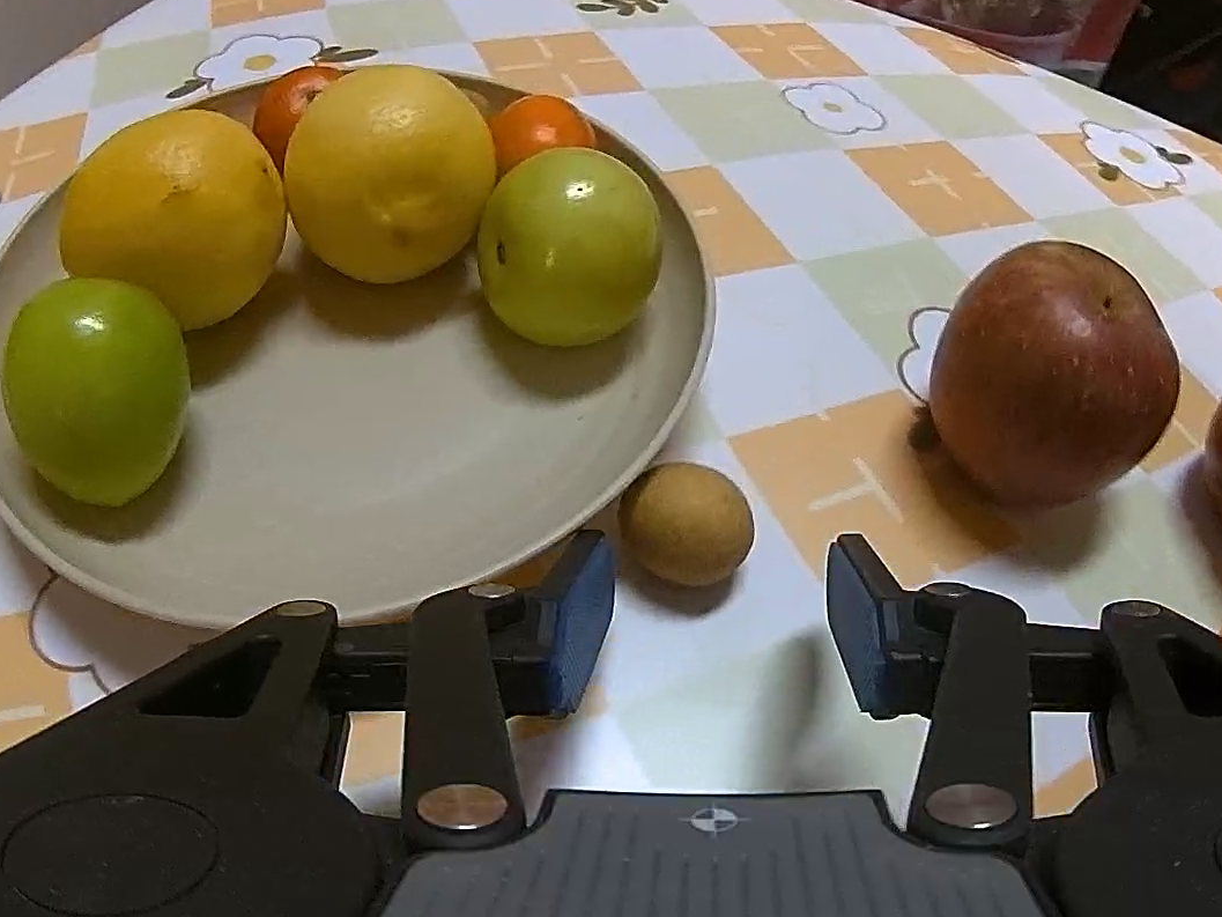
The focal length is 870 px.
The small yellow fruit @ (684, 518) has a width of 2.7 cm.
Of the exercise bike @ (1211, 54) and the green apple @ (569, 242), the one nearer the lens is the green apple.
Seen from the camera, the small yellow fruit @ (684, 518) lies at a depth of 16.9 cm.
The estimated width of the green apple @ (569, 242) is 4.4 cm.
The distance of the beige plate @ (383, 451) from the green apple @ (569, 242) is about 6.4 cm.
